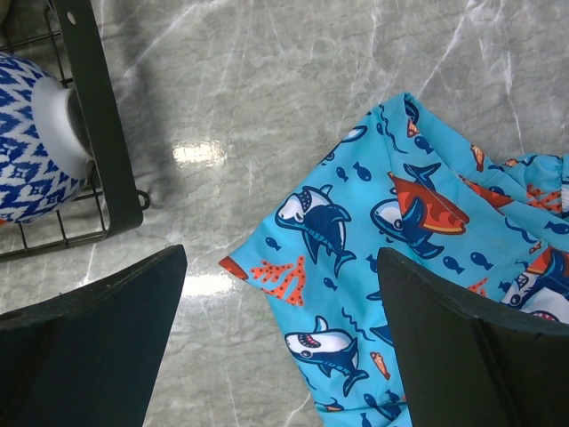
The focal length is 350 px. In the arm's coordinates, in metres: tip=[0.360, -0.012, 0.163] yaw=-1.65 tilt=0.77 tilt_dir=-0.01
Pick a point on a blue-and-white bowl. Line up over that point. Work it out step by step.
Blue-and-white bowl: pixel (36, 143)
Where the gripper would land: (297, 218)
Offset right in the picture ≈ -0.152 m
Offset up in the picture ≈ 0.053 m
Picture right, in the arm's axes = (cos(yaw), sin(yaw)) = (cos(-1.65), sin(-1.65)) = (-0.079, -0.997)
Picture up, in the arm's axes = (-sin(yaw), cos(yaw)) = (0.997, -0.079)
Move = offset right · picture right + offset up · picture up = -0.152 · (-0.079, -0.997) + 0.053 · (0.997, -0.079) = (0.065, 0.147) m
Goal = tip + move = (0.360, -0.012) + (0.065, 0.147) = (0.425, 0.135) m
Length of the move = √(0.065² + 0.147²) = 0.161 m
Lined up before the move (within 0.02 m)? 0.161 ≥ 0.02, so no
